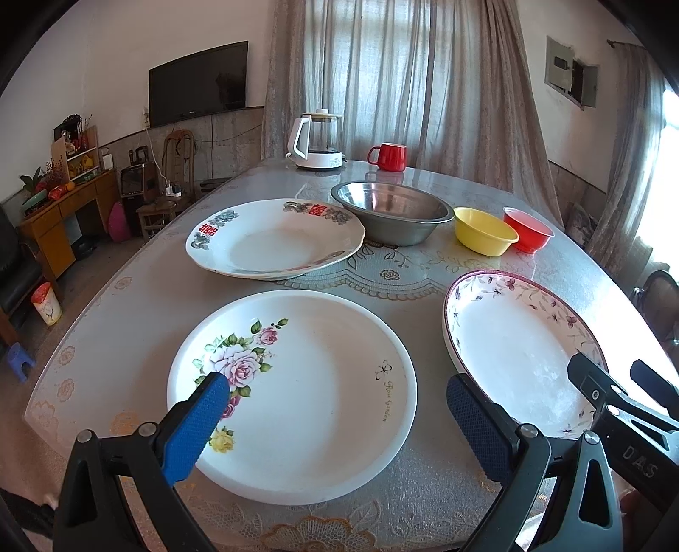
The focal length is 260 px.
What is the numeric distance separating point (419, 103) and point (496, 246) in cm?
174.2

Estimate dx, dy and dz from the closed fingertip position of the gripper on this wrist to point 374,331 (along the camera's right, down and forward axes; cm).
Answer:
(2.6, -1.0, 5.0)

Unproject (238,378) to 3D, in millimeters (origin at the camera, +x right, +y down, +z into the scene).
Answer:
(-67, 56, 162)

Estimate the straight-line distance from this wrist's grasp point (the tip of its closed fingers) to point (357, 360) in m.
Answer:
0.053

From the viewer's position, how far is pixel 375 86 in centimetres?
137.4

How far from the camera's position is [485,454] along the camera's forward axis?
6.5 cm

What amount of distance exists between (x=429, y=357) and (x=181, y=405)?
0.584 ft

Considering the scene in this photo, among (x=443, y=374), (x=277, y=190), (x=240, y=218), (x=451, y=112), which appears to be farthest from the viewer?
(x=451, y=112)

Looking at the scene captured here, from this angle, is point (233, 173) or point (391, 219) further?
point (233, 173)

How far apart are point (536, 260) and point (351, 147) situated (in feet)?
5.515

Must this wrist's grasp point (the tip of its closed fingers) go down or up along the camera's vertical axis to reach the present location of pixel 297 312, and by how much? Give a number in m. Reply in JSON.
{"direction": "up", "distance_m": 0.022}

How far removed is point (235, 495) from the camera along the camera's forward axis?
4.22 inches

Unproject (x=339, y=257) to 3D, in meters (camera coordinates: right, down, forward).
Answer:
(0.002, -0.034, 0.228)

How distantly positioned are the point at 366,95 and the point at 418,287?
5.977 feet

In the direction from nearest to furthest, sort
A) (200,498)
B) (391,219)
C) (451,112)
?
(200,498) < (391,219) < (451,112)

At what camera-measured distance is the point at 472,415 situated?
7.9 centimetres

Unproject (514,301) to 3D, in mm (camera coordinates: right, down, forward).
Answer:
(204, 5, 251)

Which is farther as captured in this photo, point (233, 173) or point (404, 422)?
point (233, 173)

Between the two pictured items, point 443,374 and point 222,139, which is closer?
point 443,374

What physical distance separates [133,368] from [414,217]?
41.1 cm

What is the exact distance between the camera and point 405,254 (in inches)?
12.73

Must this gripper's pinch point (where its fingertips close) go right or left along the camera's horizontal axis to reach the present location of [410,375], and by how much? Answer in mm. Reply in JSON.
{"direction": "right", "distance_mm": 45}

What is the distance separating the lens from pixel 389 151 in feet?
2.272

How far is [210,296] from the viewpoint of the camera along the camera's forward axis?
236 millimetres

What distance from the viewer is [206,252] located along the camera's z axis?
0.791ft

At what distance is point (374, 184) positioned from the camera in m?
0.394

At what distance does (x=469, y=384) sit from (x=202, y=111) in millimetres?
2388
